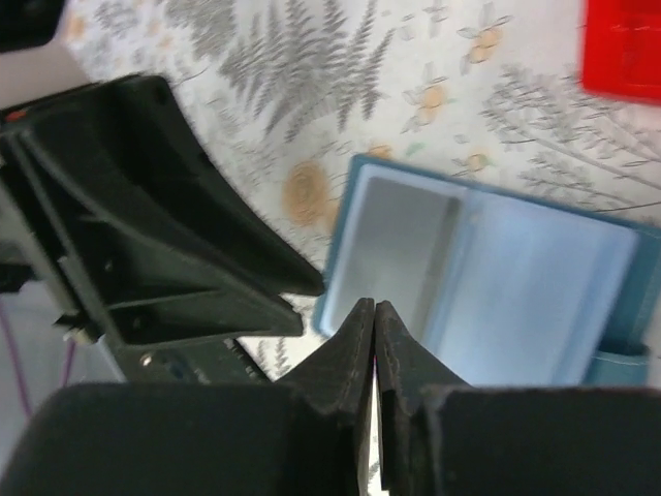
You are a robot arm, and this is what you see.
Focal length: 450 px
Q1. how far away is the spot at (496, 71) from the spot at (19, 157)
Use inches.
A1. 7.6 inches

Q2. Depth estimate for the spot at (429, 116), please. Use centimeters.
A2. 22.2 centimeters

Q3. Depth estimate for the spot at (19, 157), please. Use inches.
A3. 6.4 inches

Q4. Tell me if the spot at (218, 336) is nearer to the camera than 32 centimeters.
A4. yep

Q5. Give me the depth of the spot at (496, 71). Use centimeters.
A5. 19.9 centimeters

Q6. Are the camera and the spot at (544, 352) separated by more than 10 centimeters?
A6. yep

